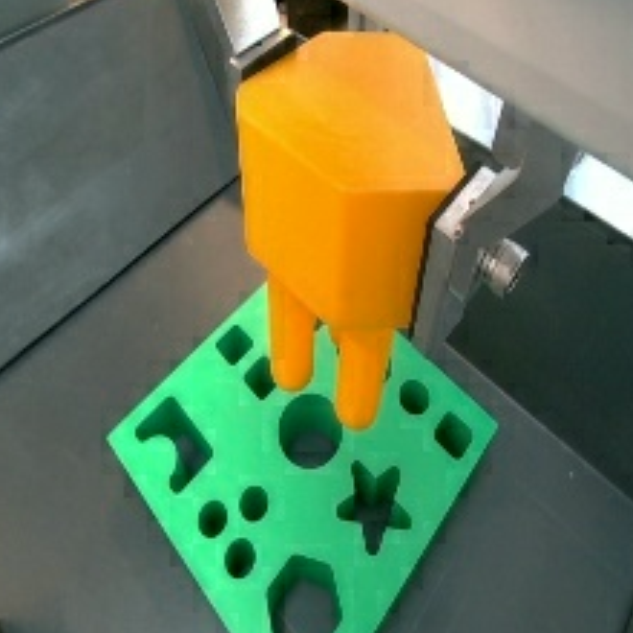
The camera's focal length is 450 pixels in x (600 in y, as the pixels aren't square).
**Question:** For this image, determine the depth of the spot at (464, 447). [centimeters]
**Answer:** ~37.9 centimetres

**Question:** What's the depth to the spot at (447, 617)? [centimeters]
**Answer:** ~34.5 centimetres

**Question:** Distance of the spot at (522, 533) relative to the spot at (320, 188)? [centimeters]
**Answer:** ~35.2 centimetres

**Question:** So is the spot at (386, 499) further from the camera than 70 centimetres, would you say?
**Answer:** No

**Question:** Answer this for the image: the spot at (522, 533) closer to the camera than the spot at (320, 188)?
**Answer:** No

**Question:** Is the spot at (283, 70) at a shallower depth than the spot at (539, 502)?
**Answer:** Yes

